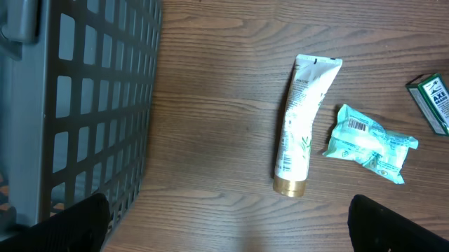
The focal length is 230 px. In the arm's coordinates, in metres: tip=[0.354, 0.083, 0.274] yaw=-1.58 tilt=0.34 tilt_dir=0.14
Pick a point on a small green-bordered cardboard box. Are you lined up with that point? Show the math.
Small green-bordered cardboard box: pixel (428, 88)
Where the gripper would land: (233, 127)
Gap right in the picture ≈ 0.275 m
Gap up in the picture ≈ 0.065 m
Picture right, in the arm's axes = (cos(yaw), sin(yaw)) = (cos(-1.58), sin(-1.58)) = (-0.009, -1.000)
Picture up, in the arm's axes = (-sin(yaw), cos(yaw)) = (1.000, -0.009)
Move = gap right × picture right + gap up × picture up = 0.275 × (-0.009, -1.000) + 0.065 × (1.000, -0.009) = (0.063, -0.276) m
Goal = tip + move = (0.354, 0.083) + (0.063, -0.276) = (0.417, -0.193) m
Distance to move = √(0.063² + (-0.276)²) = 0.283 m
Lined up (within 0.02 m)? 0.283 ≥ 0.02, so no
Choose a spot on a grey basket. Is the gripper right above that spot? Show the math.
Grey basket: pixel (77, 80)
Where the gripper would land: (233, 127)
Gap right in the picture ≈ -0.101 m
Gap up in the picture ≈ 0.057 m
Picture right, in the arm's axes = (cos(yaw), sin(yaw)) = (cos(-1.58), sin(-1.58)) = (-0.009, -1.000)
Picture up, in the arm's axes = (-sin(yaw), cos(yaw)) = (1.000, -0.009)
Move = gap right × picture right + gap up × picture up = -0.101 × (-0.009, -1.000) + 0.057 × (1.000, -0.009) = (0.058, 0.100) m
Goal = tip + move = (0.354, 0.083) + (0.058, 0.100) = (0.412, 0.183) m
Distance to move = √(0.058² + 0.100²) = 0.116 m
Lined up (within 0.02 m)? 0.116 ≥ 0.02, so no
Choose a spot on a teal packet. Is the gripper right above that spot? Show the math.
Teal packet: pixel (370, 145)
Where the gripper would land: (233, 127)
Gap right in the picture ≈ 0.194 m
Gap up in the picture ≈ -0.017 m
Picture right, in the arm's axes = (cos(yaw), sin(yaw)) = (cos(-1.58), sin(-1.58)) = (-0.009, -1.000)
Picture up, in the arm's axes = (-sin(yaw), cos(yaw)) = (1.000, -0.009)
Move = gap right × picture right + gap up × picture up = 0.194 × (-0.009, -1.000) + (-0.017) × (1.000, -0.009) = (-0.019, -0.194) m
Goal = tip + move = (0.354, 0.083) + (-0.019, -0.194) = (0.335, -0.111) m
Distance to move = √((-0.019)² + (-0.194)²) = 0.195 m
Lined up (within 0.02 m)? 0.195 ≥ 0.02, so no
